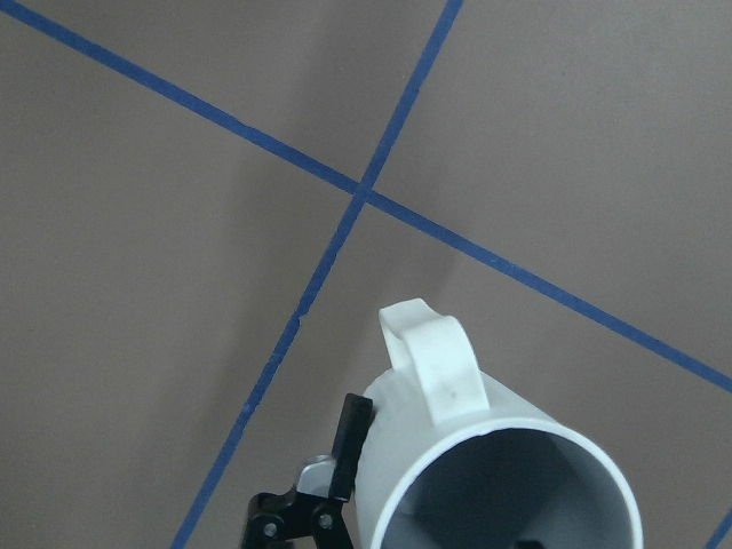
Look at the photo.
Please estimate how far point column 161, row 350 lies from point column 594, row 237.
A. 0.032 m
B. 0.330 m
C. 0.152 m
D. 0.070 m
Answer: B.
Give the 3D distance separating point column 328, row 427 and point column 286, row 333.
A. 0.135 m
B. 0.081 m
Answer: B.
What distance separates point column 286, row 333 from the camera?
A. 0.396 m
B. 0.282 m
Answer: A.
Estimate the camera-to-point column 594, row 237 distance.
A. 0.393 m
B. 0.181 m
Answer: A.
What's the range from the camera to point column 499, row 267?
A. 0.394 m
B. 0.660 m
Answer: A.
